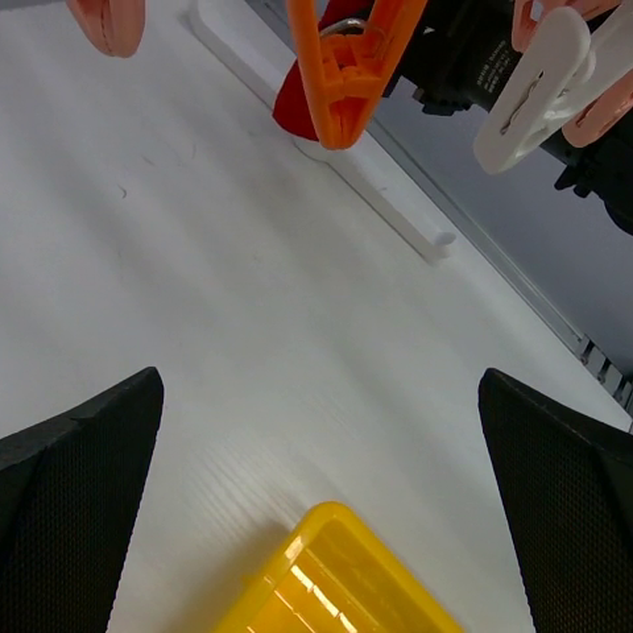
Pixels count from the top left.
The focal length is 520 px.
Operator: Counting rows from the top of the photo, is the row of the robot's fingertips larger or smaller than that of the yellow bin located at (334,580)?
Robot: smaller
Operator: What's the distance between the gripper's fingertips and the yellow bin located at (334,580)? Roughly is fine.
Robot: 26 centimeters
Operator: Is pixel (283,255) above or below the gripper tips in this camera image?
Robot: above
